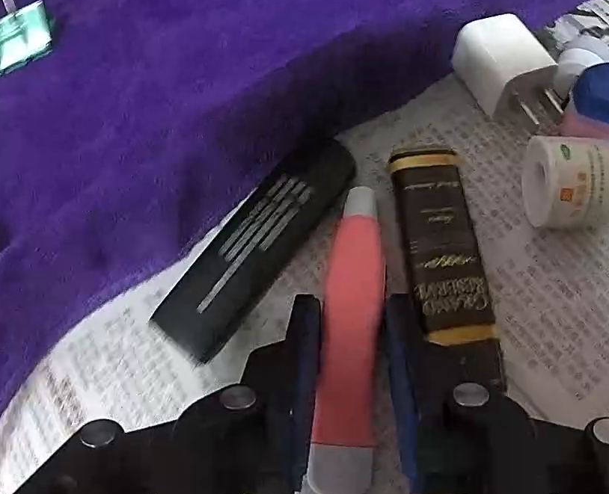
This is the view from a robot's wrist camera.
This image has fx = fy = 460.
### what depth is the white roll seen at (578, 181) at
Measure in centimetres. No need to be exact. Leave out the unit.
11

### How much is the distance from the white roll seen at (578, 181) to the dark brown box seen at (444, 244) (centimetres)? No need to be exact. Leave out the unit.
4

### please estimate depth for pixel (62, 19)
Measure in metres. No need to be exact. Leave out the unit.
0.19

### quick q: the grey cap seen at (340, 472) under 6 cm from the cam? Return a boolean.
False

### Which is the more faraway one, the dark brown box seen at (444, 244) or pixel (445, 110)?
pixel (445, 110)

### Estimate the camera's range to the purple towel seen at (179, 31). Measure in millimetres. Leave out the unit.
176

